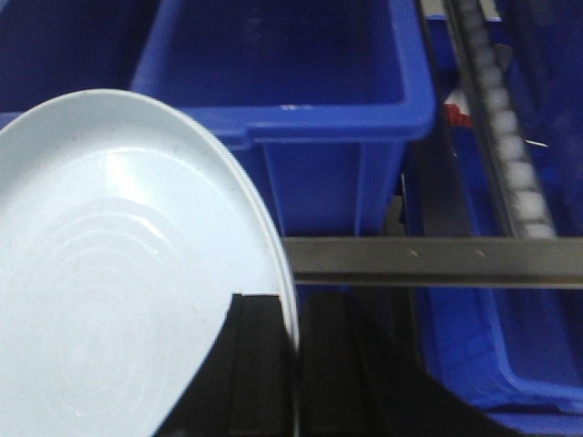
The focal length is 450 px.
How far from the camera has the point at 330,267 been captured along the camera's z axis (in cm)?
43.8

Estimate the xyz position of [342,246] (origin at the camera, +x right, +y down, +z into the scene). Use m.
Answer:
(0.050, 0.041, 0.430)

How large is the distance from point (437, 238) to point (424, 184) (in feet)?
0.259

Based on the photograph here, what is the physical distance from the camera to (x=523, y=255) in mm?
412

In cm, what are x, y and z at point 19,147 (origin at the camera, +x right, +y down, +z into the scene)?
(-9.6, -2.0, 16.2)

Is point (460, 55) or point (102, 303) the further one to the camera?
point (460, 55)

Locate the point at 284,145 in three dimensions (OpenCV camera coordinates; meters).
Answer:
(-0.004, -0.038, 0.295)

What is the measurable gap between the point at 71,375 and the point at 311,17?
0.574 meters

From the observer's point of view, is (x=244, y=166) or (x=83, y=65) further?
(x=83, y=65)

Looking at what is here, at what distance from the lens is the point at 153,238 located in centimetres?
15.1

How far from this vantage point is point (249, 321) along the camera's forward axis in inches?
3.92

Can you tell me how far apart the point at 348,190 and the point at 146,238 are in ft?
0.755

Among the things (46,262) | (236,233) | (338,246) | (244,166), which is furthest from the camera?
(338,246)

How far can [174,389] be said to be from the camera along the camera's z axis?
142 mm

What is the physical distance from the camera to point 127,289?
0.495 feet

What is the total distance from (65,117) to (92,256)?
0.159 feet

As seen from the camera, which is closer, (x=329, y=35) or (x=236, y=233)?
(x=236, y=233)

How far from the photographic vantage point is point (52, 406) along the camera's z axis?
153mm

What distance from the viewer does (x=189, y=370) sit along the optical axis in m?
0.142

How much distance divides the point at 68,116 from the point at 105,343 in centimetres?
7.8

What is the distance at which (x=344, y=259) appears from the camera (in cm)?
43.2

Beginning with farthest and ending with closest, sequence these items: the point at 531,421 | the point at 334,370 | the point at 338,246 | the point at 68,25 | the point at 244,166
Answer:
the point at 531,421
the point at 68,25
the point at 338,246
the point at 244,166
the point at 334,370

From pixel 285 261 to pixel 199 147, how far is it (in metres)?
0.049
